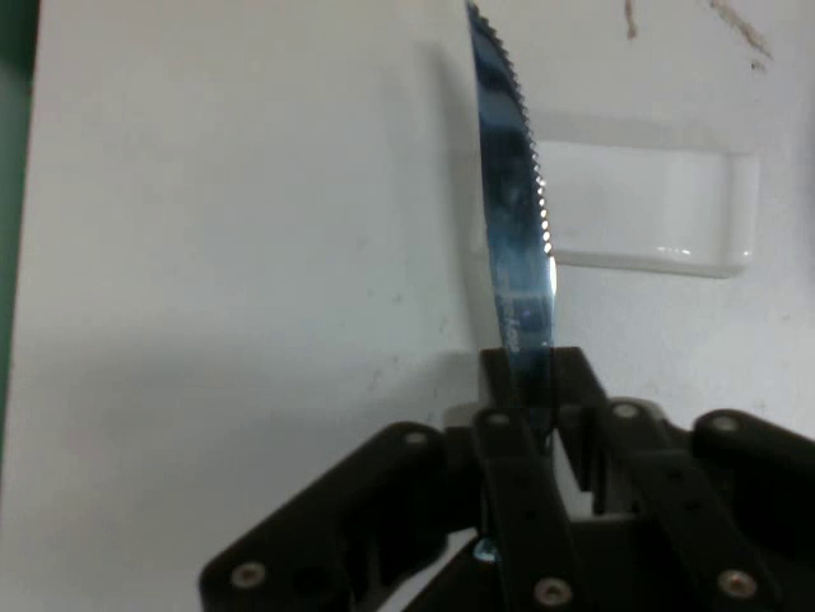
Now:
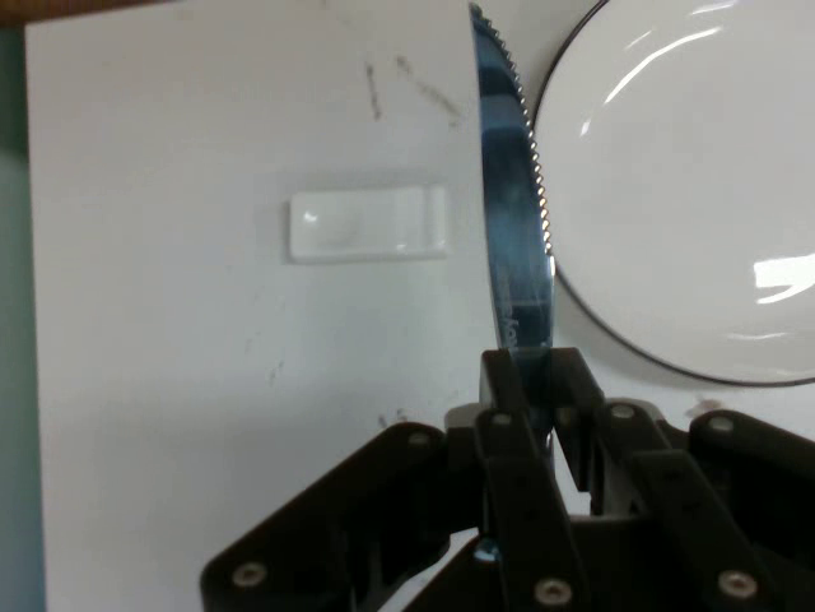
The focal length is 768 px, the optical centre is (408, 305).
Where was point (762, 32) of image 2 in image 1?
out of view
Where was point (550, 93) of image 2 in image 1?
out of view
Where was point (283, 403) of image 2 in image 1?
hidden
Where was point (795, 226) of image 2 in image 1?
out of view
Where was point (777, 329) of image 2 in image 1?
out of view
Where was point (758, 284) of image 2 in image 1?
out of view
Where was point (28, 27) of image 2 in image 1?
out of view
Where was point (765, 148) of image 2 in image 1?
out of view
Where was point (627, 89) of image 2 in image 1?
out of view
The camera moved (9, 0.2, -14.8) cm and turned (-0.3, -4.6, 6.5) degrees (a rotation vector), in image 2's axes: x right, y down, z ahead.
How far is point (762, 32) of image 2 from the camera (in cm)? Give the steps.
Match in image 1: out of view, so can't triangulate
Depth by eye ≈ 34.0 cm
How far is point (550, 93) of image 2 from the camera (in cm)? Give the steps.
Match in image 1: out of view, so can't triangulate
Depth by eye ≈ 33.8 cm
